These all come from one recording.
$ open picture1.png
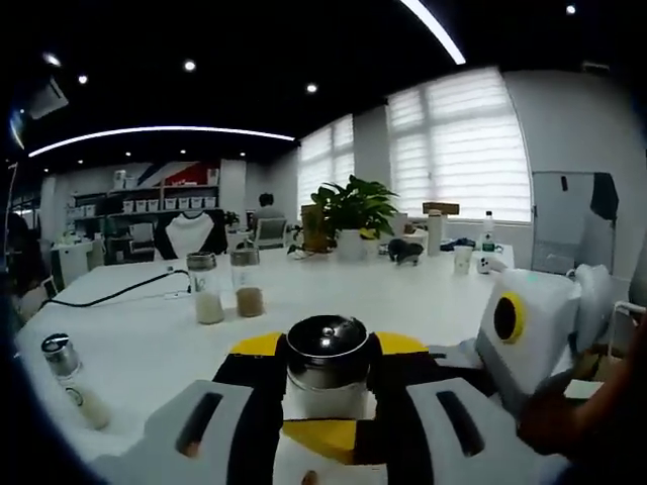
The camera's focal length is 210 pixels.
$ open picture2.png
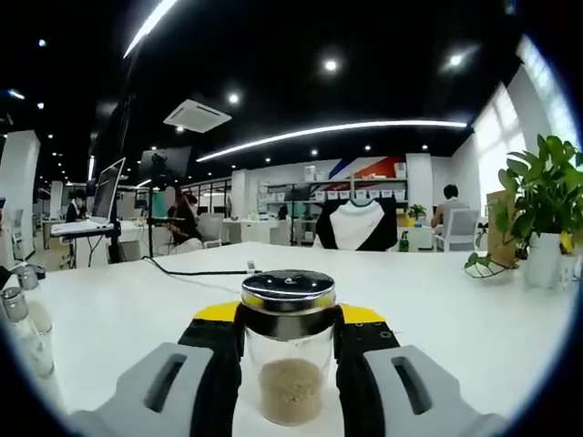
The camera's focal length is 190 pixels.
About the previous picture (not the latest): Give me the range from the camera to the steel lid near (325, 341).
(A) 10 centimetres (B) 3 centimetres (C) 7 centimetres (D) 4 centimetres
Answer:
(A) 10 centimetres
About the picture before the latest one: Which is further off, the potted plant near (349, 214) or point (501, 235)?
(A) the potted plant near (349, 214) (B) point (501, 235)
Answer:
(B) point (501, 235)
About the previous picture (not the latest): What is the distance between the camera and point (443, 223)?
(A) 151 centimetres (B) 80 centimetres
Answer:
(A) 151 centimetres
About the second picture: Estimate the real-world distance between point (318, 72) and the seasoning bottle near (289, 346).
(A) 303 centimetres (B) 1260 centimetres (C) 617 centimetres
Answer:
(A) 303 centimetres
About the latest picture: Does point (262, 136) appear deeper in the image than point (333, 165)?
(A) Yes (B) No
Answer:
(B) No
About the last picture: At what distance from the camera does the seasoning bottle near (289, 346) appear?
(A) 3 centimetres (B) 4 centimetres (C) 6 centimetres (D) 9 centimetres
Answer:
(D) 9 centimetres
